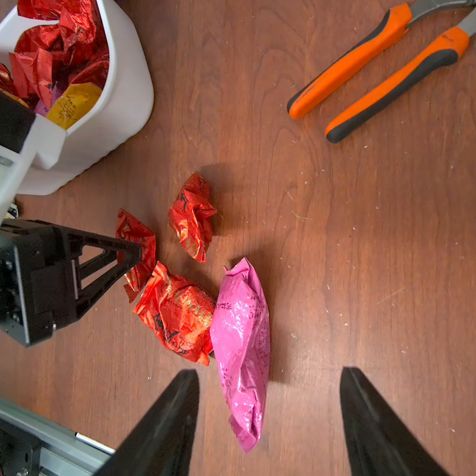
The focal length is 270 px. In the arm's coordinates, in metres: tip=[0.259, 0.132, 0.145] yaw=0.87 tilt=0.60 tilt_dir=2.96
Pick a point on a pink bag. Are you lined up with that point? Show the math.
Pink bag: at (240, 331)
Going straight down, the gripper lands at: (326, 308)
Offset right in the image ≈ -0.060 m
Offset up in the image ≈ -0.013 m
Image right, in the arm's axes = (cos(yaw), sin(yaw)) = (cos(0.87), sin(0.87)) = (0.645, 0.764)
Image up, in the arm's axes = (-sin(yaw), cos(yaw)) = (-0.764, 0.645)
Move = offset right × image right + offset up × image up = -0.060 × (0.645, 0.764) + (-0.013) × (-0.764, 0.645) = (-0.029, -0.054) m
New position = tip + move = (0.259, 0.132) + (-0.029, -0.054) = (0.230, 0.078) m
Length of the move = √((-0.029)² + (-0.054)²) = 0.061 m
Lined up (within 0.02 m)? 0.061 ≥ 0.02, so no
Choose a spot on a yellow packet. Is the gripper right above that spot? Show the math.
Yellow packet: at (78, 100)
Going straight down, the gripper lands at: (326, 308)
Offset right in the image ≈ -0.219 m
Offset up in the image ≈ 0.175 m
Image right, in the arm's axes = (cos(yaw), sin(yaw)) = (cos(0.87), sin(0.87)) = (0.645, 0.764)
Image up, in the arm's axes = (-sin(yaw), cos(yaw)) = (-0.764, 0.645)
Move = offset right × image right + offset up × image up = -0.219 × (0.645, 0.764) + 0.175 × (-0.764, 0.645) = (-0.275, -0.054) m
New position = tip + move = (0.259, 0.132) + (-0.275, -0.054) = (-0.016, 0.078) m
Length of the move = √((-0.275)² + (-0.054)²) = 0.280 m
Lined up (within 0.02 m)? 0.280 ≥ 0.02, so no
